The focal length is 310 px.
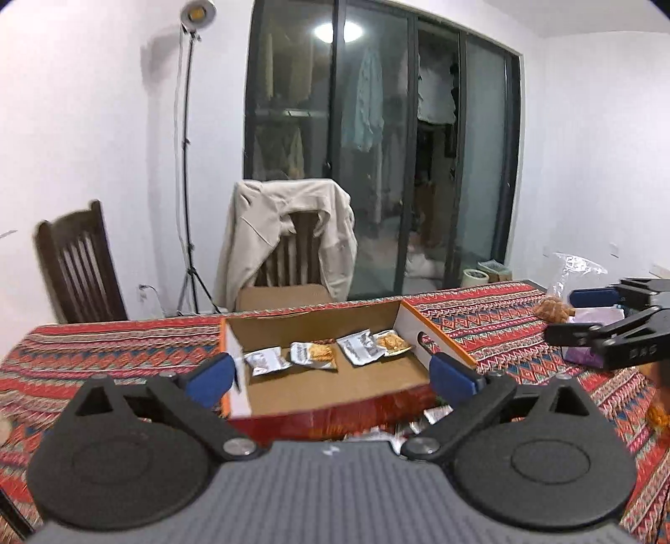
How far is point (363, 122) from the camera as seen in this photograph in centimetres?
224.5

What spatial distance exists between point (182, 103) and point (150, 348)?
1421 millimetres

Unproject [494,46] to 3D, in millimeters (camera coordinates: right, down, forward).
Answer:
(1424, -2038, 1891)

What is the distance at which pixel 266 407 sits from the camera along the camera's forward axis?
1.284 ft

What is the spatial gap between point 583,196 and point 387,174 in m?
1.695

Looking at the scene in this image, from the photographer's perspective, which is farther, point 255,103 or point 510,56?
point 510,56

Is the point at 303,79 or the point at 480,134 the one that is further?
the point at 480,134

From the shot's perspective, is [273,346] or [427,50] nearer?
[273,346]

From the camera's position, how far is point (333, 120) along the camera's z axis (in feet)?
6.091

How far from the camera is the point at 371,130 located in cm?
229.2

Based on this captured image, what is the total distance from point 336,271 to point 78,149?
44.60 inches

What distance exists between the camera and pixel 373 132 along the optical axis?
90.60 inches

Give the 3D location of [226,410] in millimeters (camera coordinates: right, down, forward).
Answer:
(-109, 137, 291)

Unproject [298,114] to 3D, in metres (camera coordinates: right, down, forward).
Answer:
(-0.226, -1.113, 1.897)

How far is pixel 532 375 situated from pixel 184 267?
5.951ft

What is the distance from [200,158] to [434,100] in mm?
2284

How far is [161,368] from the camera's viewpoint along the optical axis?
441mm

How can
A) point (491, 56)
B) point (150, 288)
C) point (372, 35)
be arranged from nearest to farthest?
point (150, 288), point (372, 35), point (491, 56)

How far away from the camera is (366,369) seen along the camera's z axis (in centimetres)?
48.1

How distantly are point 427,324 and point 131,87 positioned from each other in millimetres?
1604

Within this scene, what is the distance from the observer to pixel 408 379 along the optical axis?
1.515 feet

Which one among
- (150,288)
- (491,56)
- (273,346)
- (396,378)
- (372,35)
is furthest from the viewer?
(491,56)

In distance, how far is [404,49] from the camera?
6.055 ft
